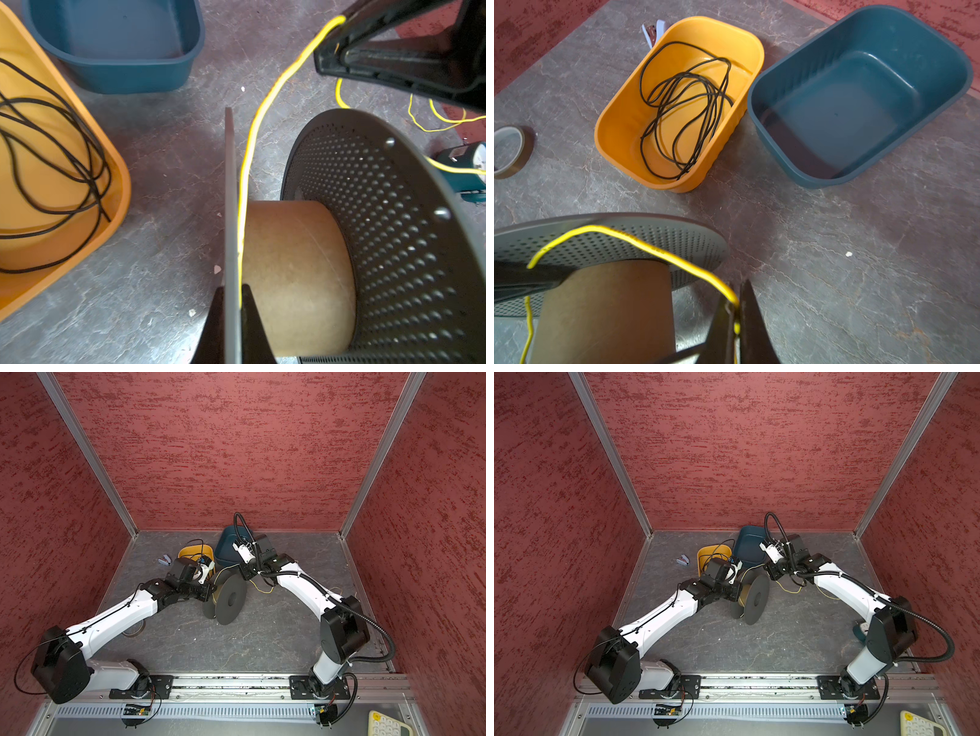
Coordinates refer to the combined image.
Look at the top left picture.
| est. distance the cardboard core at (296,267) to the teal clock at (474,164) (m) | 0.45 |
| est. distance the point at (28,145) to the point at (221,69) (m) | 0.25 |
| est. distance the point at (454,266) to the point at (128,334) (m) | 0.25 |
